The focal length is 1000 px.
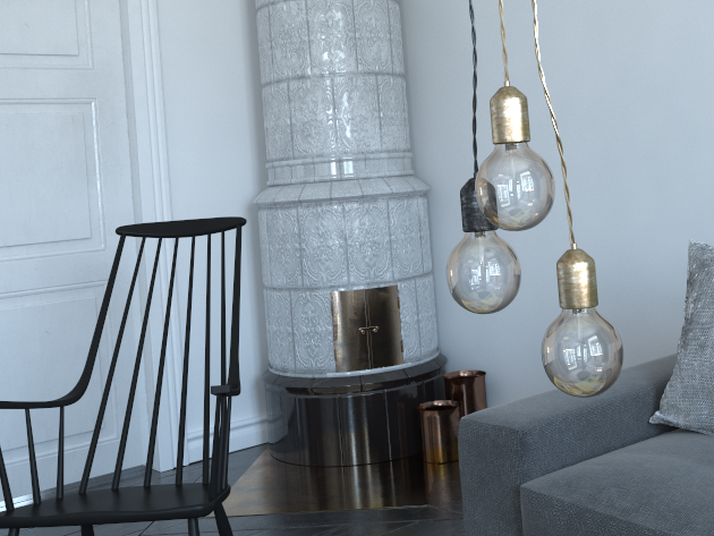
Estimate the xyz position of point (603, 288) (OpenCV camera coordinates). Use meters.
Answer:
(0.88, 0.07, 3.55)

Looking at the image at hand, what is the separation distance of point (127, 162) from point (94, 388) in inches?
35.0

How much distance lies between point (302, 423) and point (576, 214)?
1.33 metres

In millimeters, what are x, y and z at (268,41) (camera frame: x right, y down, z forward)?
(-361, -915, 4002)

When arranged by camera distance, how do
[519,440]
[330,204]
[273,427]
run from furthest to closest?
[273,427] > [330,204] > [519,440]

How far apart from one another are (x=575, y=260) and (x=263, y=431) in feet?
11.9

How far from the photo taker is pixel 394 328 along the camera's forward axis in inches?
156

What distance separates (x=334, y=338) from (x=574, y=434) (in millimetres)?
1612

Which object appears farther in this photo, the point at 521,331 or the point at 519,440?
the point at 521,331

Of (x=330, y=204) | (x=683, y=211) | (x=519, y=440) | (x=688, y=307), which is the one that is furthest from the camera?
(x=330, y=204)

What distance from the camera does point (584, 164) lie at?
11.6 ft

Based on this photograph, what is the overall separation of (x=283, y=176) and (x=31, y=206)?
951 millimetres

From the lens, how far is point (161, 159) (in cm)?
409

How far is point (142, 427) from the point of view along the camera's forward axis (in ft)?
13.7

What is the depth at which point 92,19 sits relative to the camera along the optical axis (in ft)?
13.0

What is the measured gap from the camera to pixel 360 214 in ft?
12.7

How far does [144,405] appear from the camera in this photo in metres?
4.16

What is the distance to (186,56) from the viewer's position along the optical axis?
4.16m

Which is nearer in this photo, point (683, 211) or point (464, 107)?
point (683, 211)

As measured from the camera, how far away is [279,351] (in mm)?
4070

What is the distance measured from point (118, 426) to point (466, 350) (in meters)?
1.41

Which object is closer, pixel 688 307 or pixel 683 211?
pixel 688 307

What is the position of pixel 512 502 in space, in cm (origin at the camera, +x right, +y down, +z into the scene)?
(36, 54, 237)
